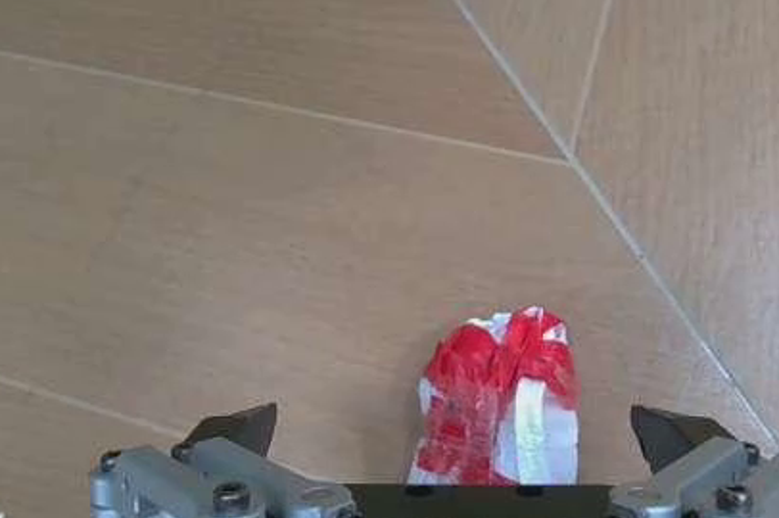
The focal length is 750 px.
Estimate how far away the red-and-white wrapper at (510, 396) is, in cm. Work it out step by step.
Actual size: about 4.9 cm
Edges: (421, 396), (574, 396)
Size in the image = 574 - 421 = 153 px
Distance from the camera = focal length * actual size / size in the image = 750 * 4.9 / 153 = 24.0 cm
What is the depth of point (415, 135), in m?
0.31
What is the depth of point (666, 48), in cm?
30.2
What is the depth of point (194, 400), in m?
0.28
